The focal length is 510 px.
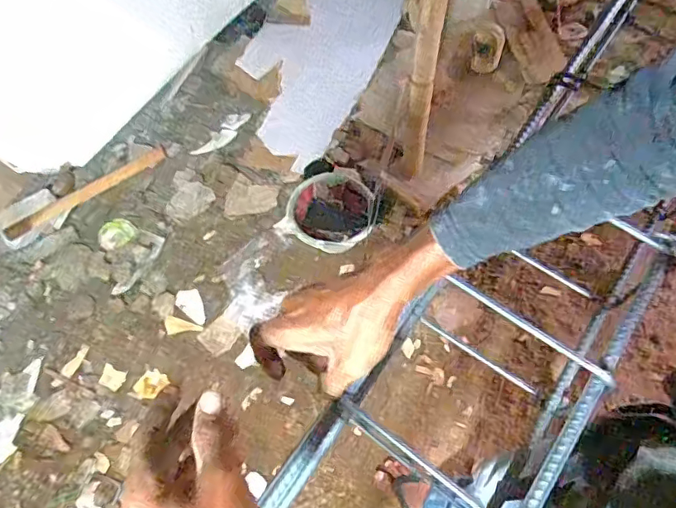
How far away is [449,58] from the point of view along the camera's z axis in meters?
2.025

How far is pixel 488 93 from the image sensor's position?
1830 mm

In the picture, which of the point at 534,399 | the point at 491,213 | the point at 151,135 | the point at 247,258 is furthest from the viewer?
the point at 151,135

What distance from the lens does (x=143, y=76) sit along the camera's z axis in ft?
6.954

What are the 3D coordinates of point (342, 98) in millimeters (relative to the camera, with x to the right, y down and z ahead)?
(17, -588, 1942)

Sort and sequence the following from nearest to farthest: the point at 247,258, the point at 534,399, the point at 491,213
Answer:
the point at 491,213 < the point at 534,399 < the point at 247,258

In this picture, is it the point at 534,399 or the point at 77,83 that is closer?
the point at 534,399

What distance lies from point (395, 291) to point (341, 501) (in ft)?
3.537

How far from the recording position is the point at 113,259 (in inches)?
67.49

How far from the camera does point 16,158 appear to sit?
1751mm

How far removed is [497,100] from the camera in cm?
176.9

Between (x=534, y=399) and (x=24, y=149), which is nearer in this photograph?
(x=534, y=399)

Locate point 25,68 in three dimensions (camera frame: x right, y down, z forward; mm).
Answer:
(-1145, -679, 1884)

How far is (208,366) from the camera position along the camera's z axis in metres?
1.497

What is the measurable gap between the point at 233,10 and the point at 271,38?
239 millimetres

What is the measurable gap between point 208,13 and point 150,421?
1635mm

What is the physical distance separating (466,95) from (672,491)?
164.0cm

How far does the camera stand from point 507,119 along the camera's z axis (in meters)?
1.789

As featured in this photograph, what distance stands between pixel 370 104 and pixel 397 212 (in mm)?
494

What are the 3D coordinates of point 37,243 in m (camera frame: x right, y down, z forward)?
(-1.017, -0.035, 1.743)

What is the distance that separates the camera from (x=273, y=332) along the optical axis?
1.425 feet

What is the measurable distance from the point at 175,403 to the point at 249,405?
0.219m
